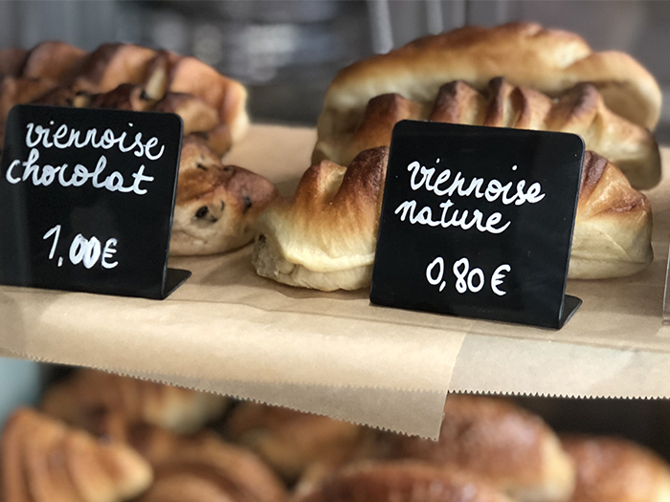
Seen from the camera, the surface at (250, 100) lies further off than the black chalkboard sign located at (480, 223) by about 17.3 cm.
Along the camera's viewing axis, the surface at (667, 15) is 54.1 cm out.
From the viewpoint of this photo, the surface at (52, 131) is 51.7 cm away.
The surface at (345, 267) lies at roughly 49.5 cm from the camera.
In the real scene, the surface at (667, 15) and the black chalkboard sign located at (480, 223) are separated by 13.5 cm, point to point.
